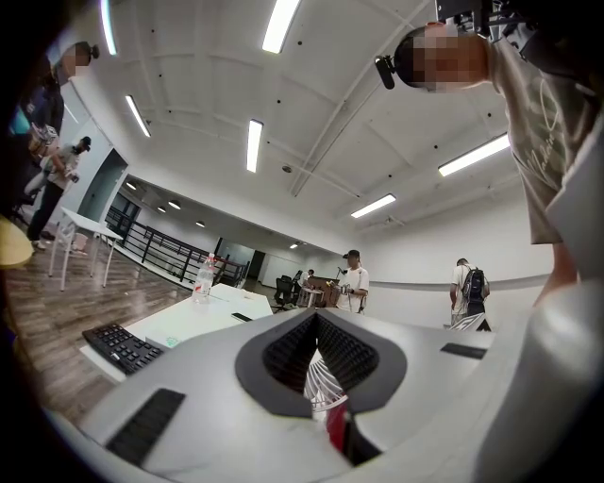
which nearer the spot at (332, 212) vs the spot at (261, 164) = spot at (261, 164)
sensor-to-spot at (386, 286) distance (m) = 3.38
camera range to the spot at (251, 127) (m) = 1.61
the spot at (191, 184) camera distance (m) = 2.89
